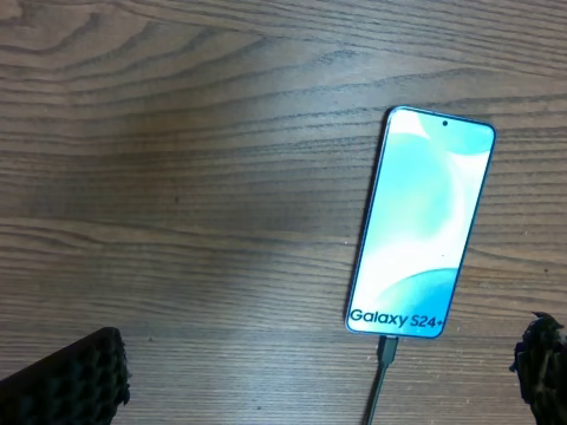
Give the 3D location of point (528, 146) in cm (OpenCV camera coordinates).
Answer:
(17.0, -4.6, 25.3)

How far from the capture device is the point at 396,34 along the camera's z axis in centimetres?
23.1

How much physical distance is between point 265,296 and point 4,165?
17.8cm

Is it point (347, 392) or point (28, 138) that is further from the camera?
point (347, 392)

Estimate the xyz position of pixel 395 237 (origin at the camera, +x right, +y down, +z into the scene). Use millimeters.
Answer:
(76, 17, 254)

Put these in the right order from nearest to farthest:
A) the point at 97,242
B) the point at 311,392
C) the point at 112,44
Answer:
the point at 112,44, the point at 97,242, the point at 311,392

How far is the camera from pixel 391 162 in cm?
24.2

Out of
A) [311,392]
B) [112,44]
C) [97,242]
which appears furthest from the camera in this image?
[311,392]

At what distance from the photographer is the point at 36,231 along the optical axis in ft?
0.815

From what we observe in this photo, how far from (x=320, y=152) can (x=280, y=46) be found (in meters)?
0.068

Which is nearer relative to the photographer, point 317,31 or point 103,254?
point 317,31

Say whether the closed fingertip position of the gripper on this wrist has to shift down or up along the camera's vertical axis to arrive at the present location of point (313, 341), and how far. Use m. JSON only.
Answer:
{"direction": "down", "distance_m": 0.060}

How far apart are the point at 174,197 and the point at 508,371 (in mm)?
292

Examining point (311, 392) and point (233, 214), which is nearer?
point (233, 214)

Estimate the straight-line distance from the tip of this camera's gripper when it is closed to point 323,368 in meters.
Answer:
0.209

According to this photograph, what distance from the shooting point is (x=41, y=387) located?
0.069m

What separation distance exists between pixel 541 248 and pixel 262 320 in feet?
0.700

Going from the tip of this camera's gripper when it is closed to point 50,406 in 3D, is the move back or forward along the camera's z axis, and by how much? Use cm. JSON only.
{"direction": "back", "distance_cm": 2.4}

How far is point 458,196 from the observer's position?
24.9cm

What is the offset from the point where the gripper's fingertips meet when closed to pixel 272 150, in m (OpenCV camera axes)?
(-0.013, -0.073, 0.150)

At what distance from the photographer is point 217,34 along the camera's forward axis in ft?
0.744

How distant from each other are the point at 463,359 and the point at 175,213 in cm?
24.4

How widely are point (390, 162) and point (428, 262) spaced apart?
3.00 inches

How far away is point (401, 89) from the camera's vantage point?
9.41 inches

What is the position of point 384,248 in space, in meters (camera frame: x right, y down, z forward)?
(0.069, 0.024, 0.256)

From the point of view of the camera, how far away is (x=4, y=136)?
23.4 centimetres

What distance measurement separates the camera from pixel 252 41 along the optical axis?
22.9 cm
